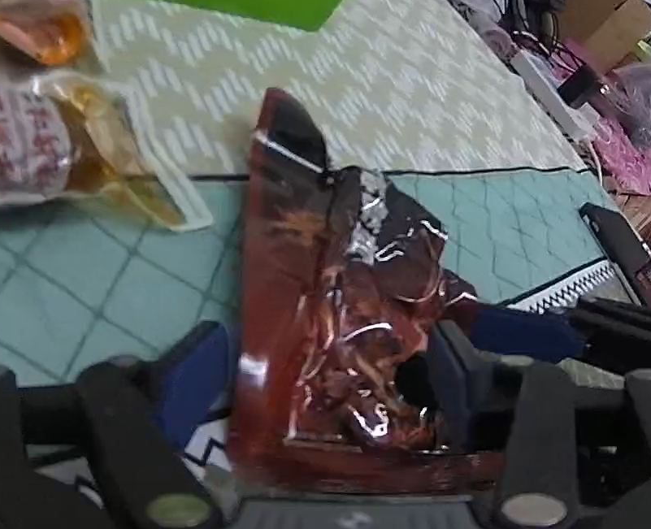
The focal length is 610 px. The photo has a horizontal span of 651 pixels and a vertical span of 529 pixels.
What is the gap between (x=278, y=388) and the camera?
0.510 feet

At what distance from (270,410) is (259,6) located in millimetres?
233

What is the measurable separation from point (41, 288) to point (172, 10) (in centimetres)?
17.4

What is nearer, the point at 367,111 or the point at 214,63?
the point at 214,63

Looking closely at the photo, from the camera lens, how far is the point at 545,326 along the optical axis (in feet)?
0.709

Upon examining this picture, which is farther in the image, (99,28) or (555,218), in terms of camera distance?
(555,218)

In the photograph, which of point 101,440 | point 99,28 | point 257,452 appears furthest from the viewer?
point 99,28

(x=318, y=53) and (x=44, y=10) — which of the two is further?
(x=318, y=53)

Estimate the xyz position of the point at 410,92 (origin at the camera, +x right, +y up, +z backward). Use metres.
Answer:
(0.055, 0.110, -0.375)

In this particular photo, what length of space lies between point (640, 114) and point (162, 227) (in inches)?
53.19

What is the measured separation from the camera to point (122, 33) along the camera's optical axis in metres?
0.234

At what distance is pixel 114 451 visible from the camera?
7.4cm

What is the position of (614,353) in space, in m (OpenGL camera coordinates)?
(0.112, -0.037, -0.217)

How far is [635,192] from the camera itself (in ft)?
3.293

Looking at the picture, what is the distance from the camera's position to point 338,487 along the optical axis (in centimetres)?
14.6

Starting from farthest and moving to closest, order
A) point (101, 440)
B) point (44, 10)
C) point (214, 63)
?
point (214, 63)
point (44, 10)
point (101, 440)

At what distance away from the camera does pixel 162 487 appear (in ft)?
0.222

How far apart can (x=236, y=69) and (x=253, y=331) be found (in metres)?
0.154

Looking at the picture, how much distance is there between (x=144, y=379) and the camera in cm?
10.0

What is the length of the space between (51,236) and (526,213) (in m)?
0.290

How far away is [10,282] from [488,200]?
27.2 cm

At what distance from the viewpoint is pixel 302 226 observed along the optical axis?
19.5cm

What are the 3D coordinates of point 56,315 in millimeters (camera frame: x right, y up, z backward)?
(-71, -15, -149)
